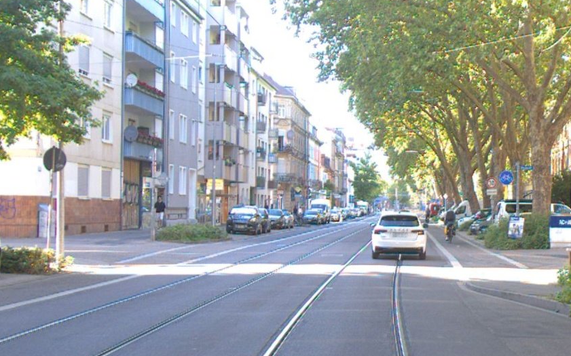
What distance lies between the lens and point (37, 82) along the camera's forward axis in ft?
88.6

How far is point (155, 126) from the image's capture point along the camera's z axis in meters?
68.1

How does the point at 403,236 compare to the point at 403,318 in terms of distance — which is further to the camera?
the point at 403,236

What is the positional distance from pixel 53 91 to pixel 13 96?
3.04 feet

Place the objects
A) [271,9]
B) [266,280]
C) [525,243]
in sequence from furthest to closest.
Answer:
[271,9], [525,243], [266,280]

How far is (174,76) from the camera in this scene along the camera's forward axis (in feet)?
239

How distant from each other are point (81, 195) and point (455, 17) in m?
20.6

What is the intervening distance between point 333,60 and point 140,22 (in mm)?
14565

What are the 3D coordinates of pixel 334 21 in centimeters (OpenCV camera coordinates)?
(222, -672, 4954)

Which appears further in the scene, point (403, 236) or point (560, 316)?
point (403, 236)

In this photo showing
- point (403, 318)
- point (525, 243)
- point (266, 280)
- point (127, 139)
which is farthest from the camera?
point (127, 139)

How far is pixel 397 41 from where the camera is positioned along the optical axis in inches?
1944

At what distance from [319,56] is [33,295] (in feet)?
102

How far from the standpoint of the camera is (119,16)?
59634 mm

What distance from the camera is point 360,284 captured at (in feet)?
73.9

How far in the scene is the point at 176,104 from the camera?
240 ft

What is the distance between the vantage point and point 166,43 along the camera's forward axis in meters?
70.7

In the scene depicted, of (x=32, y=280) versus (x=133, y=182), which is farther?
(x=133, y=182)

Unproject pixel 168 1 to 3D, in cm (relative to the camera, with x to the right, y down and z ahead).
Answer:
(-725, -1057, 7087)

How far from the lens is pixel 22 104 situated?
26.4 m

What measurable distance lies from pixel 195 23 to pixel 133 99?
20532 mm

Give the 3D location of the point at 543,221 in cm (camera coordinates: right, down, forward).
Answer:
(1114, 179, 4652)

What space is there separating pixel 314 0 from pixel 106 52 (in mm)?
12811
